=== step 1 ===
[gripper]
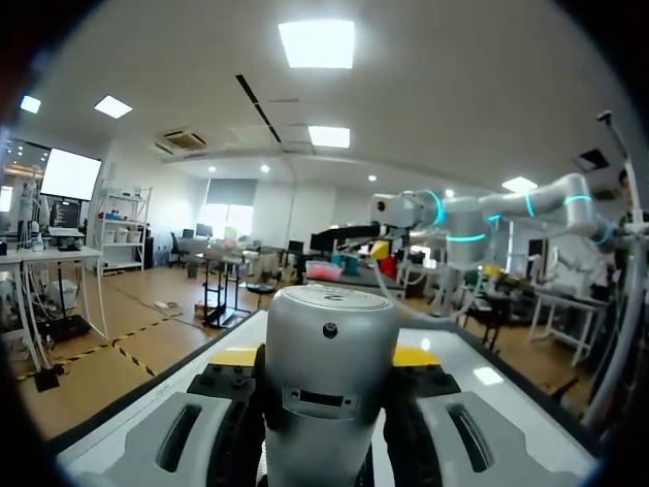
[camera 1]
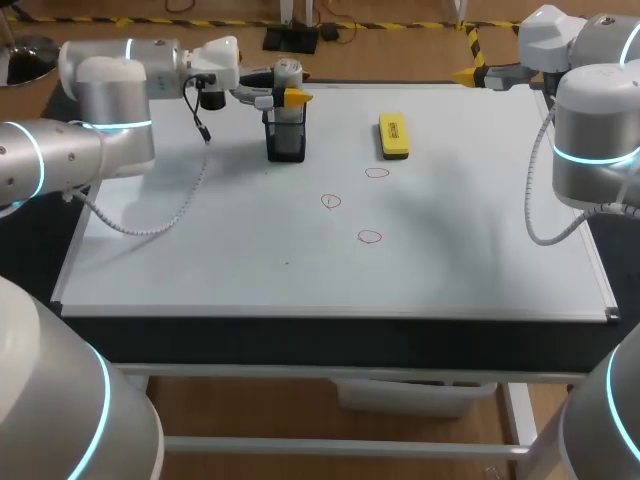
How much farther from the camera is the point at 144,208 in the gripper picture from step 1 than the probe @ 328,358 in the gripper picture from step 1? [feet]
~11.4 feet
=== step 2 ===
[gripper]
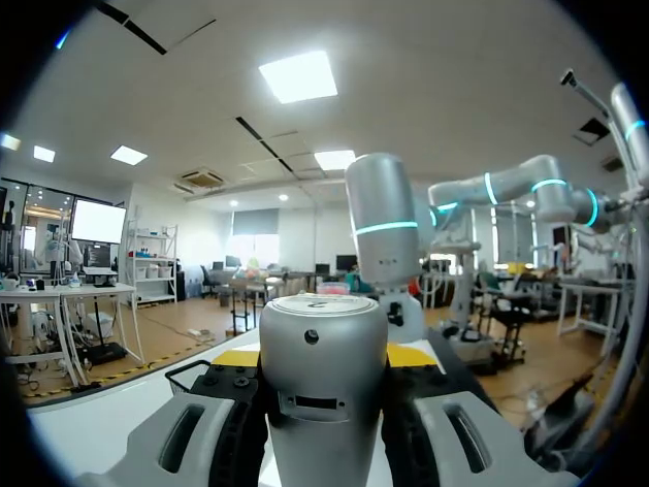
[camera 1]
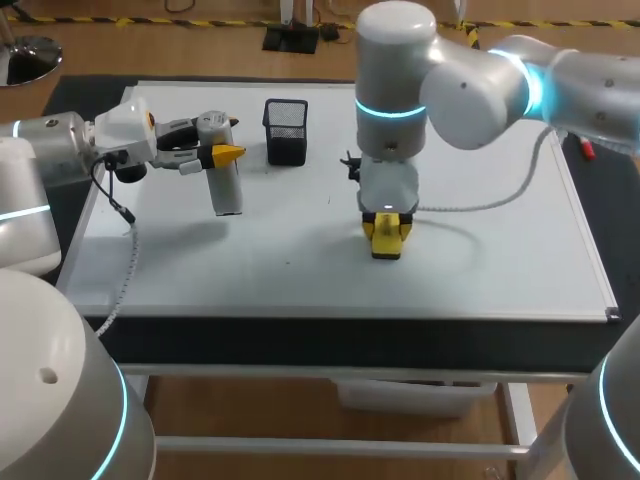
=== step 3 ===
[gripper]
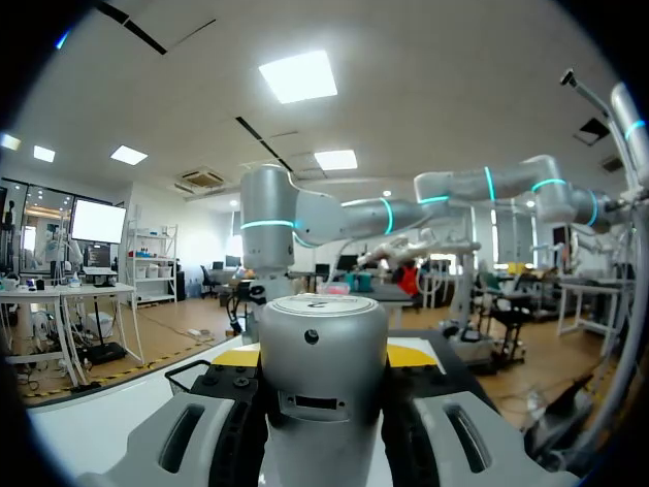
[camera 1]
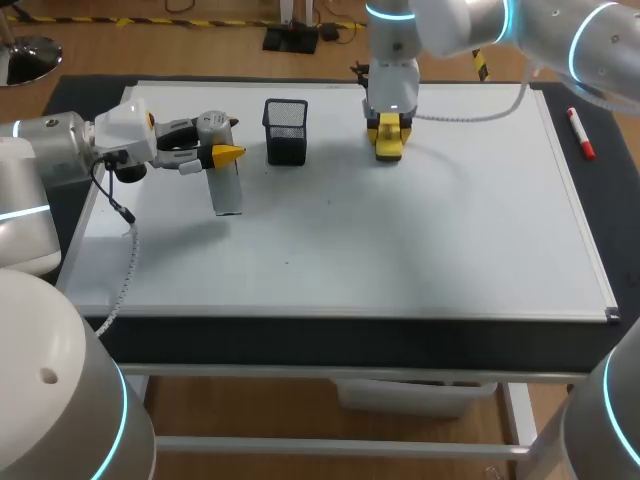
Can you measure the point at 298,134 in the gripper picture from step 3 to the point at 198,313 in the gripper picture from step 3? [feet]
~11.3 feet
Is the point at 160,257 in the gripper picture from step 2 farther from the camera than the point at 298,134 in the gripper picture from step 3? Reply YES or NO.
YES
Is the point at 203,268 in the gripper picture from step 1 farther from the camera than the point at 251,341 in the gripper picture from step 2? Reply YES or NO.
YES
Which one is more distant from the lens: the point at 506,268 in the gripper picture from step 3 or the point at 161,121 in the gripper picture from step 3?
the point at 506,268 in the gripper picture from step 3
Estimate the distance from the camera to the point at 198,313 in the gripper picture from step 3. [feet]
~11.2 feet
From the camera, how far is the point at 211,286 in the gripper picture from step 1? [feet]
~10.5 feet
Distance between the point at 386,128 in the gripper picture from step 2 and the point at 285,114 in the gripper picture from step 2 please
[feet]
~4.0 feet
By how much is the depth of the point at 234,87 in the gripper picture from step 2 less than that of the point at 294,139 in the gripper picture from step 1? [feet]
5.6 feet
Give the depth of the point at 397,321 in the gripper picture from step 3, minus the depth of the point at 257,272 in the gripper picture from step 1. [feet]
-6.9 feet
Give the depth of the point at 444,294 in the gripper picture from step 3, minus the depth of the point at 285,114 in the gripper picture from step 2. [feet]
6.4 feet
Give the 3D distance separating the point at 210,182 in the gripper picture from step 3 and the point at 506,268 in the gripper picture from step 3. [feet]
~22.2 feet
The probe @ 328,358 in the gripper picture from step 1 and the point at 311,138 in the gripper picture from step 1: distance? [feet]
~11.6 feet
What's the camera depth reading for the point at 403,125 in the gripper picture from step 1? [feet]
~7.9 feet
